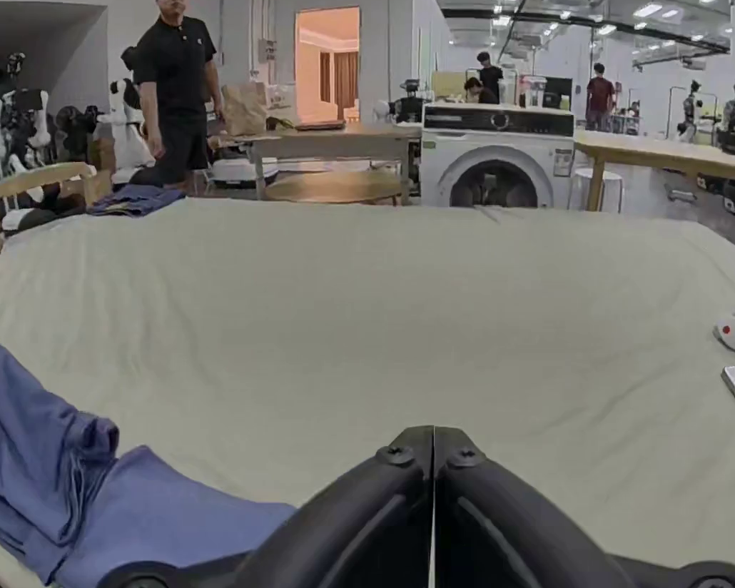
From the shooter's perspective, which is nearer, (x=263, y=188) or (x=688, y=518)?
(x=688, y=518)

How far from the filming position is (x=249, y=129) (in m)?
1.680

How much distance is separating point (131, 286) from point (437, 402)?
1.941ft

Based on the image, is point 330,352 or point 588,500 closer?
point 588,500

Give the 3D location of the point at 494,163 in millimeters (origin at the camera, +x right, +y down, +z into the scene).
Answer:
(478, -493, 1431)

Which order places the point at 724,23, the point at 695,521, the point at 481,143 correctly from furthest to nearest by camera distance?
the point at 724,23 → the point at 481,143 → the point at 695,521

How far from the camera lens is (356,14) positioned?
5577 mm

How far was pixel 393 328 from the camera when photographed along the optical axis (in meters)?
0.549

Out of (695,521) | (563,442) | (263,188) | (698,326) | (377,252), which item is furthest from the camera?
(263,188)

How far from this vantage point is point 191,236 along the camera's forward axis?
93.2 cm

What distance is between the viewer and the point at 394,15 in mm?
5264

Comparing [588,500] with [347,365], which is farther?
[347,365]

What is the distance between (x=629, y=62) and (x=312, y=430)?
8.444m

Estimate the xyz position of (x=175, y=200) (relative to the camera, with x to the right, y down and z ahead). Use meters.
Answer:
(-0.656, -0.297, 1.260)

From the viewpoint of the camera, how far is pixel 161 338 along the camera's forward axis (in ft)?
1.754

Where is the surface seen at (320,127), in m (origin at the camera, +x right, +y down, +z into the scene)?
(-0.224, -0.734, 1.707)

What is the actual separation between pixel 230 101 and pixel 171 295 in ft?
4.298

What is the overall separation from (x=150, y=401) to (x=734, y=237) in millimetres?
3840

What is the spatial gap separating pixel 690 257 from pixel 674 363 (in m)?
0.471

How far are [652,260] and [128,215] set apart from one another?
1.397 m

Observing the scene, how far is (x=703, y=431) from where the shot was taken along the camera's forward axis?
310mm

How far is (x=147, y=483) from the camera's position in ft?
1.007

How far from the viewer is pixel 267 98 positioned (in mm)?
1858
